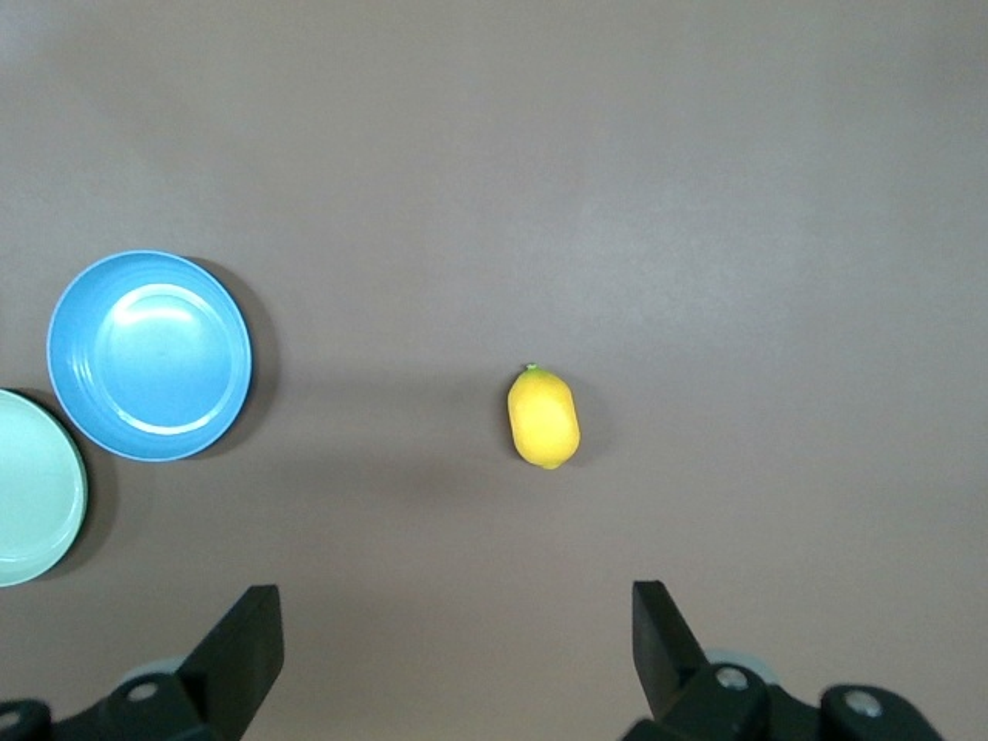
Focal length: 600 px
| object width the blue plate at (148, 343) | 19.3 centimetres |
| the lemon at (541, 397) longest visible dimension | 9.0 centimetres |
| the lemon at (541, 397) est. width | 5.4 centimetres |
| d(the mint-green plate at (42, 471), the lemon at (541, 397)) | 49.6 centimetres |
